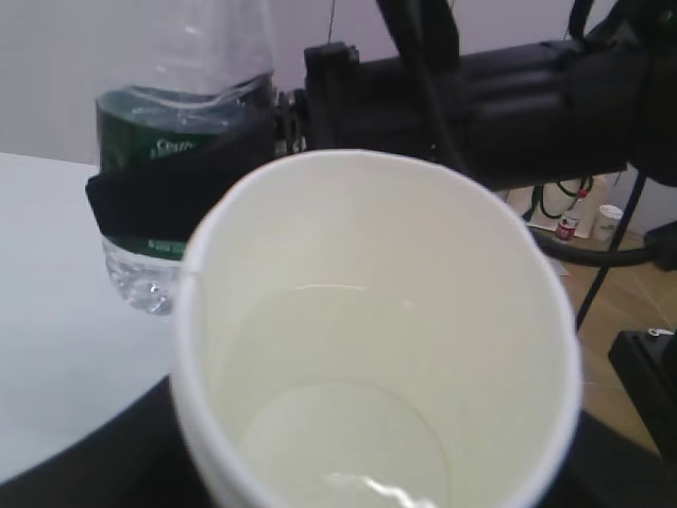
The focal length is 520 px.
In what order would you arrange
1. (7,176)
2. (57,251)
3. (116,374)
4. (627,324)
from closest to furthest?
(116,374), (57,251), (7,176), (627,324)

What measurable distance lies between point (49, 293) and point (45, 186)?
0.144 metres

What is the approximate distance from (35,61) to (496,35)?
152.5cm

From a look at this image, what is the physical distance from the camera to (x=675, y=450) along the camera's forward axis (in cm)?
28.6

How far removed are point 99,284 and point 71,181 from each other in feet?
0.485

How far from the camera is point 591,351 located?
1.520 m

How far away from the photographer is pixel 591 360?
1486 mm

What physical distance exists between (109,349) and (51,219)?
15.2 cm

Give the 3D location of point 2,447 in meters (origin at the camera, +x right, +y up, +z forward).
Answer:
(-0.158, -0.091, 0.251)

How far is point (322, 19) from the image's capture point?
174.5cm

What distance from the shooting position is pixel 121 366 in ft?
0.988

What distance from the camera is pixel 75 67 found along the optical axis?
0.680 m

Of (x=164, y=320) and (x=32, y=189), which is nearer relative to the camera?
(x=164, y=320)

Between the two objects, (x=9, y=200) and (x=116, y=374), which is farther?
(x=9, y=200)

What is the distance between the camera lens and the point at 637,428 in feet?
4.289

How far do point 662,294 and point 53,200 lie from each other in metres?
1.934

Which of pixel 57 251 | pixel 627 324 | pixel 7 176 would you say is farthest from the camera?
pixel 627 324

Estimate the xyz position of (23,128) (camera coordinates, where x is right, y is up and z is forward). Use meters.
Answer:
(-0.429, 0.172, 0.714)

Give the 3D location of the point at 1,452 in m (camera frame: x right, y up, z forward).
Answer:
(-0.157, -0.093, 0.249)

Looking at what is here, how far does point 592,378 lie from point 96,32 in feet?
4.580

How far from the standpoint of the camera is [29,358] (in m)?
0.295

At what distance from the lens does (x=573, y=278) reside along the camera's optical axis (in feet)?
5.938

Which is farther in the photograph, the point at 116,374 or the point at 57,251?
the point at 57,251
